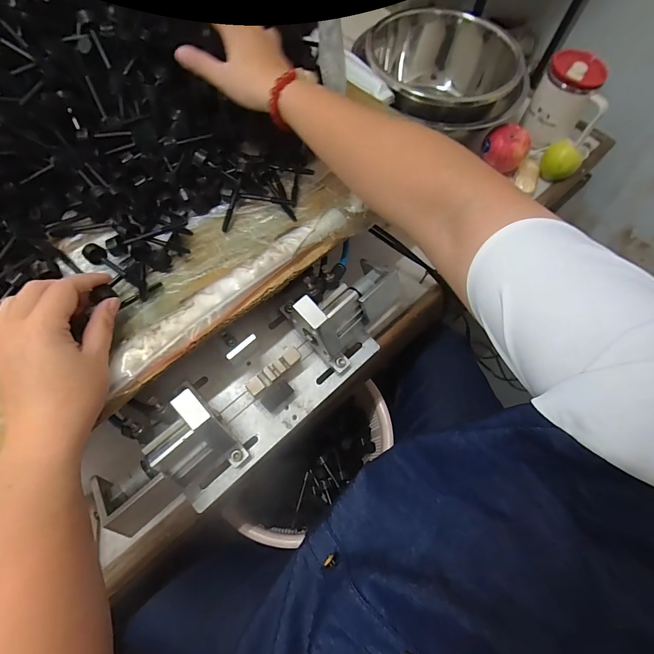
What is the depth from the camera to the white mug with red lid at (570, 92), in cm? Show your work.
Opposite edges: (589, 51), (542, 149)
True size across the line of sight ≈ 17.5 cm
Size in pixels = sqrt((589 - 542)^2 + (149 - 51)^2) = 109 px
Focal length ≈ 350 px
Distance = focal length * true size / size in pixels = 350 * 17.5 / 109 = 56.2 cm
